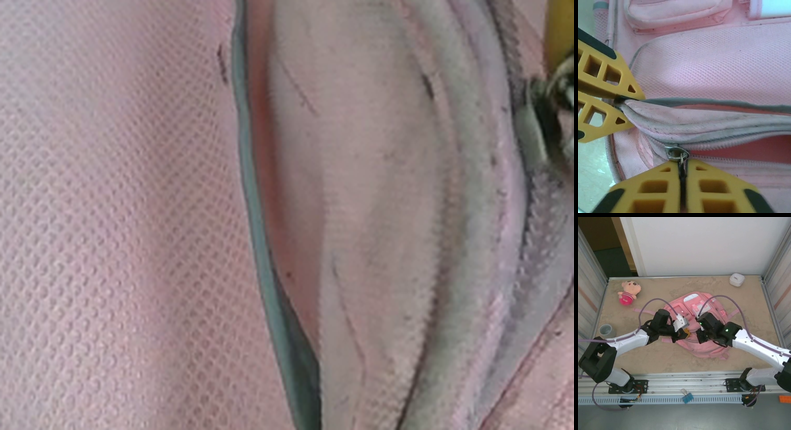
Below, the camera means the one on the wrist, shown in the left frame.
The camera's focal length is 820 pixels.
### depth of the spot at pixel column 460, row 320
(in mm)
77 mm

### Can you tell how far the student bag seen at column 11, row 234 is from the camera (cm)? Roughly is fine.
14 cm

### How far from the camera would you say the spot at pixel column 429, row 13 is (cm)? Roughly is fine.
9 cm

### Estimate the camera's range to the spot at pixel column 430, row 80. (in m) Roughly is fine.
0.08 m

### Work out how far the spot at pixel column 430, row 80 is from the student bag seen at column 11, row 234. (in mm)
83 mm

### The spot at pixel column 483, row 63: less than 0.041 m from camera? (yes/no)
no

